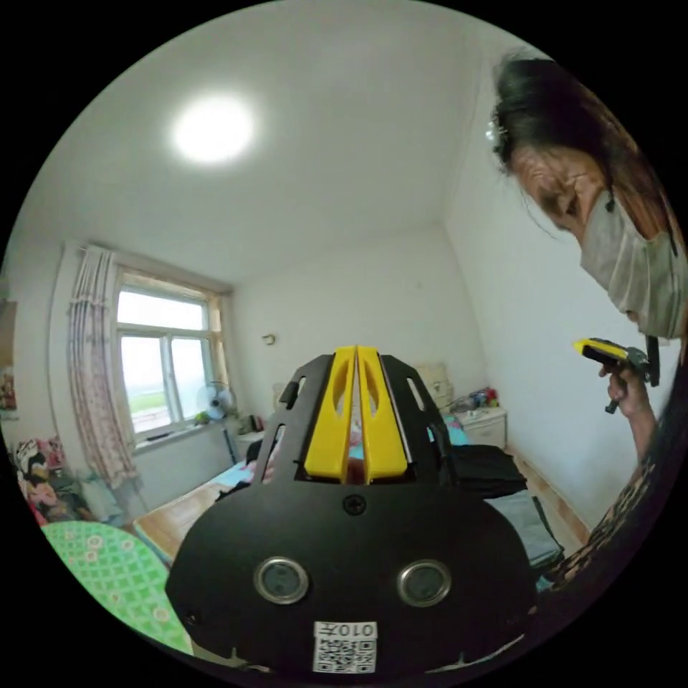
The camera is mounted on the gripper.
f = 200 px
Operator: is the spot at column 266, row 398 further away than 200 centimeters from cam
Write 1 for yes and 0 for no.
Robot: 1
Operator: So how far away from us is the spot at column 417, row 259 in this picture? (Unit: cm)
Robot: roughly 239 centimeters
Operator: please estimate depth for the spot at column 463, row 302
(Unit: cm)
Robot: roughly 229 centimeters
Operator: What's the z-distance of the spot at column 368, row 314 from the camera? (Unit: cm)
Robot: roughly 257 centimeters
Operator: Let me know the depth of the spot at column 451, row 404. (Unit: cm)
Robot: roughly 234 centimeters
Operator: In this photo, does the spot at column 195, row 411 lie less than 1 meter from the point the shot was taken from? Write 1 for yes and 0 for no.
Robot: 0
